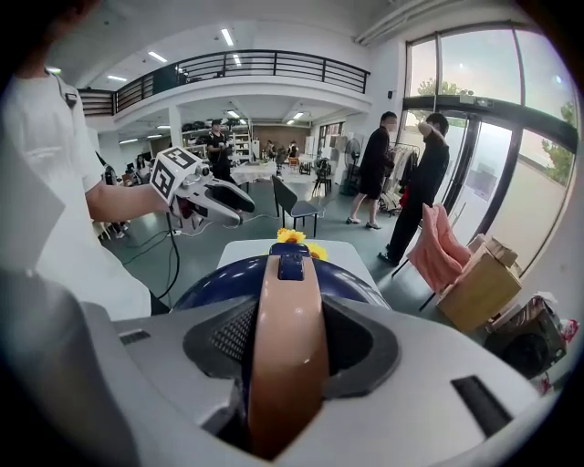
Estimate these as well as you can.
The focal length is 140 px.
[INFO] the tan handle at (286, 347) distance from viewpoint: 0.2 ft.
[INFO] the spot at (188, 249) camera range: 5.3 ft.
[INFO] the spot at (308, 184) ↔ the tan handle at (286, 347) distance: 14.7 ft.
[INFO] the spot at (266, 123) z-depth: 16.4 ft.
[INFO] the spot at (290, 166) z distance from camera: 17.9 ft.
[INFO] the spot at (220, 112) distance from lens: 12.6 ft.
